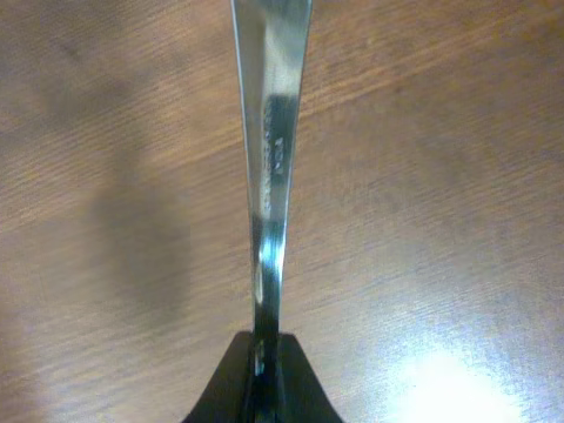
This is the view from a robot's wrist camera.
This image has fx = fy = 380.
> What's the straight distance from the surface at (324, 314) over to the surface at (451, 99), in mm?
122
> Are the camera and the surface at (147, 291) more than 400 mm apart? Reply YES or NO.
NO.
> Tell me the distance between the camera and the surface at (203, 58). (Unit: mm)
180
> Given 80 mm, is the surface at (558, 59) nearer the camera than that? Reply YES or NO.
NO.
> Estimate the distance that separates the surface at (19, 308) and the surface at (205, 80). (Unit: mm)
147
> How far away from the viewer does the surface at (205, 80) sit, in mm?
180
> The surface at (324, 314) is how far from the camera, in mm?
192
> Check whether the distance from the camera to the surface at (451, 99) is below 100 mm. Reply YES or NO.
NO.
